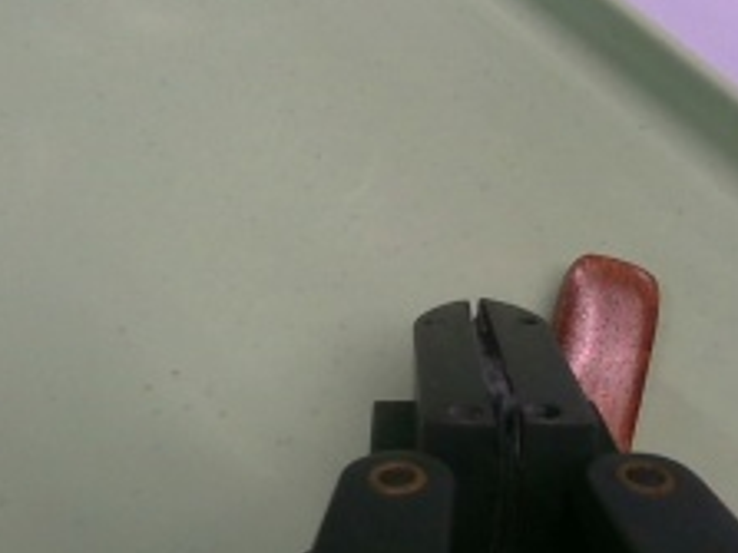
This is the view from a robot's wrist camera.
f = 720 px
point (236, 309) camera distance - 0.126 meters.
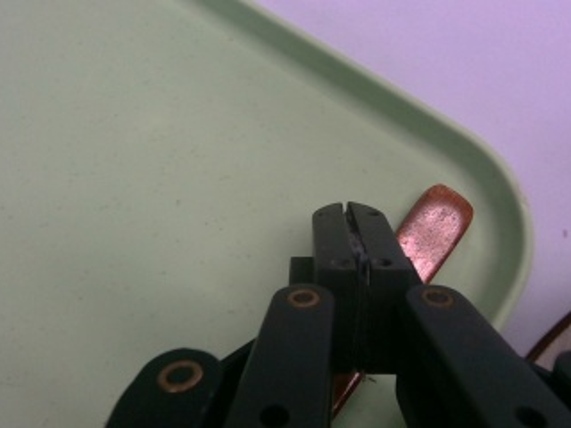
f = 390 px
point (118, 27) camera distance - 0.147 meters.
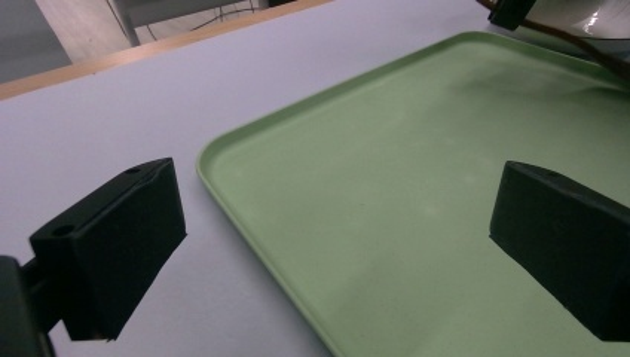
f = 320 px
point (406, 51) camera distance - 0.384 meters.
